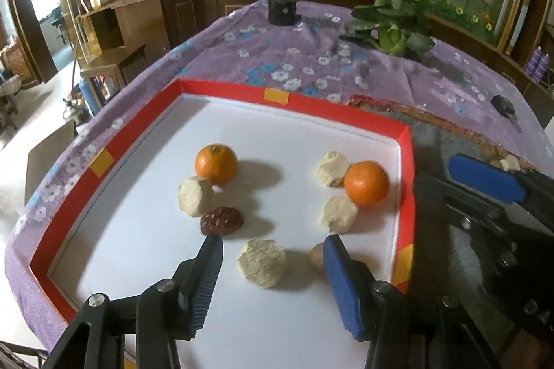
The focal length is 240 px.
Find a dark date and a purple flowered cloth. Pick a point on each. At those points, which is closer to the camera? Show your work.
Dark date: pixel (223, 221), depth ≈ 15.6 cm
Purple flowered cloth: pixel (304, 58), depth ≈ 34.0 cm
Compare the depths: 15.6 < 34.0
Answer: dark date
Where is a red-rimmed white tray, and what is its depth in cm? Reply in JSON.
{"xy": [274, 363], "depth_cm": 11.5}
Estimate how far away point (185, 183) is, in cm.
16.4
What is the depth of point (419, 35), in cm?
30.2
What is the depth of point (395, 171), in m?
0.200
